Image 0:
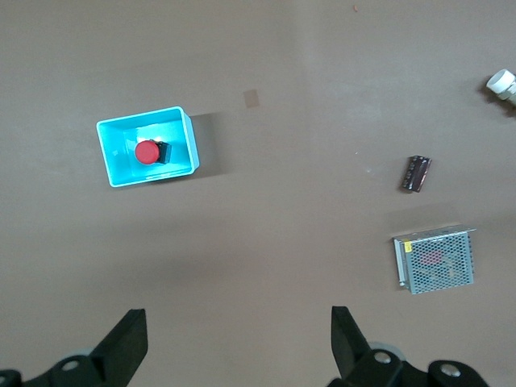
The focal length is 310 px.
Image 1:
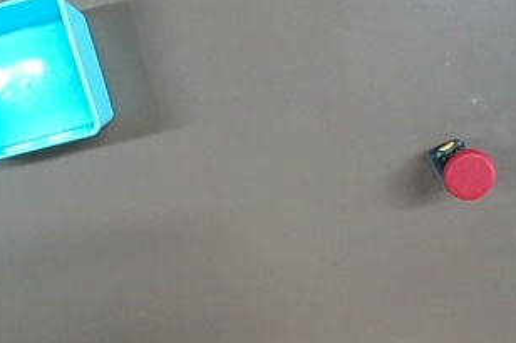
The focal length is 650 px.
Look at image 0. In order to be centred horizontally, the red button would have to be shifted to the right.
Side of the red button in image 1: right.
